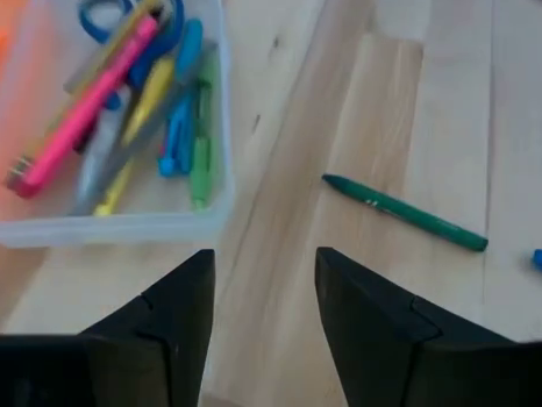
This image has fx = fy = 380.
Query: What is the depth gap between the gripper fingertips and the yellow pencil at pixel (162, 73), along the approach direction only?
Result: 16.5 cm.
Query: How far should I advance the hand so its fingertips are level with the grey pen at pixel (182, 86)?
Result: 14.3 cm.
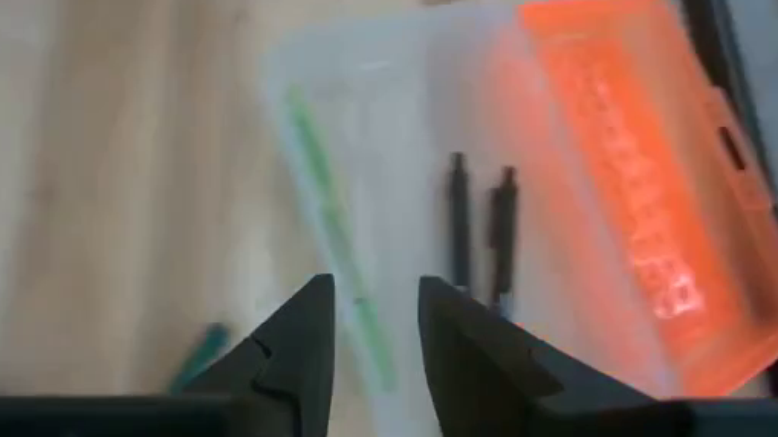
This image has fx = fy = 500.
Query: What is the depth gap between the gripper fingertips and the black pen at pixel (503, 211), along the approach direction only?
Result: 13.0 cm.
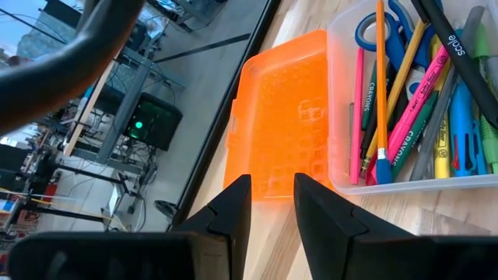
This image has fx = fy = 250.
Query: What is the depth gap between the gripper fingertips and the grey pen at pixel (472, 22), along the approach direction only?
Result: 12.1 cm.
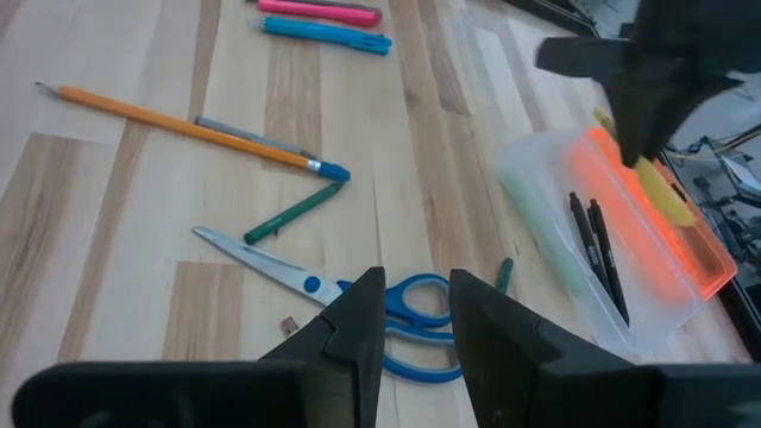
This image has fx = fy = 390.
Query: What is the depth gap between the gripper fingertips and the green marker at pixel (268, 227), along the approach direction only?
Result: 13.8 cm.
